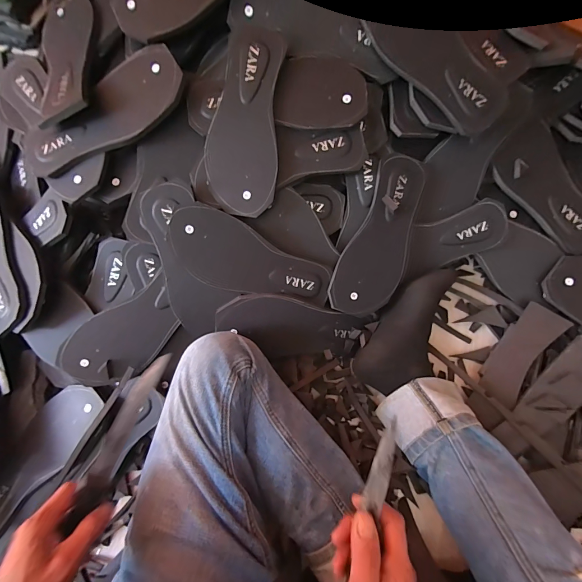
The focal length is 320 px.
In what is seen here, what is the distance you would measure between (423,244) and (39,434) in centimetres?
66.1

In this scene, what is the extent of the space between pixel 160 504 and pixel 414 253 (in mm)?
487

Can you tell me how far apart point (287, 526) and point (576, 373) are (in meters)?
0.45

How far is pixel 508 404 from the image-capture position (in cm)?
46.1

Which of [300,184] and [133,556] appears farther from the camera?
[300,184]

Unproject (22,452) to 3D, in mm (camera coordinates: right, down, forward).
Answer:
(-398, 240, 472)

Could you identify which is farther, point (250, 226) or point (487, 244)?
point (487, 244)

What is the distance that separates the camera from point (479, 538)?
1.171 feet

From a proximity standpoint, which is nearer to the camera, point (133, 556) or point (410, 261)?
point (133, 556)

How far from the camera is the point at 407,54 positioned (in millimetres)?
443

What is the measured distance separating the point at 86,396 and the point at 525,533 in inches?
22.91

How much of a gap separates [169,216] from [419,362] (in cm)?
41.6

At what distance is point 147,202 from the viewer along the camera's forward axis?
1.410ft

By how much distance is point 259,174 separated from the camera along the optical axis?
0.44 metres

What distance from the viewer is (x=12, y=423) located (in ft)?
1.56

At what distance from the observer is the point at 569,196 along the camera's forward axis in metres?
0.51

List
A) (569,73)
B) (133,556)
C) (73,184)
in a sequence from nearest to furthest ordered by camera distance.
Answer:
(133,556), (73,184), (569,73)

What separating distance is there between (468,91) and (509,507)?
52.5 centimetres

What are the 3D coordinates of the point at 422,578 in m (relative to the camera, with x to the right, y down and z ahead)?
(0.155, 0.340, 0.376)

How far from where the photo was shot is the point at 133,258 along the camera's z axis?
48.9cm

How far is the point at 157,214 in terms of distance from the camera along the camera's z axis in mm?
434

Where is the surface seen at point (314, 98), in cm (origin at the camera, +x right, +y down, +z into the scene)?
(3.2, -26.8, 44.3)

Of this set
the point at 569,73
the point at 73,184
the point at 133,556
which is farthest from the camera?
the point at 569,73
